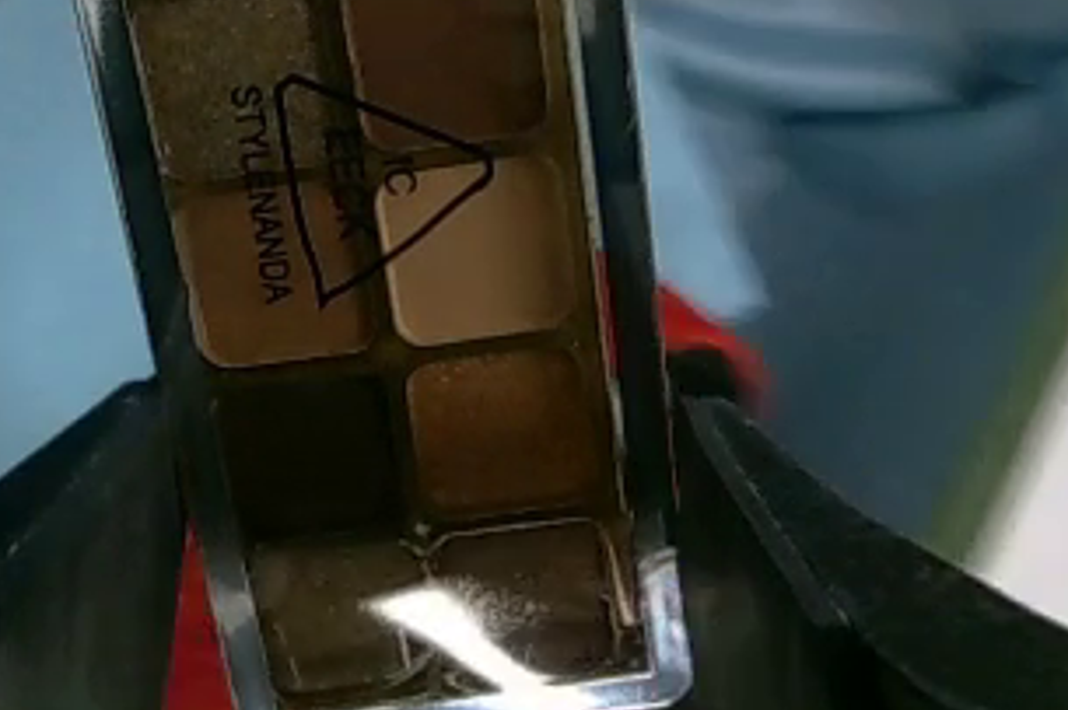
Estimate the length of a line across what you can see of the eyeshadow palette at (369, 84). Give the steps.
Physical size ~ 4.7 cm
Edges: (106, 119), (626, 50)
Size in the image = sqrt((626 - 106)**2 + (119 - 50)**2) = 525 px
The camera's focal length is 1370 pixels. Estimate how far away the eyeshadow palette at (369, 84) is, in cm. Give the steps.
Distance = focal length * physical size / size in the image = 1370 * 4.7 / 525 = 12.3 cm
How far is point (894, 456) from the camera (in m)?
0.370
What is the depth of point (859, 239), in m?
0.418
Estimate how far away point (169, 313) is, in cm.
12.9
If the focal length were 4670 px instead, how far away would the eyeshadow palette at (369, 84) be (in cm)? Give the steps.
Distance = focal length * physical size / size in the image = 4670 * 4.7 / 525 = 41.8 cm
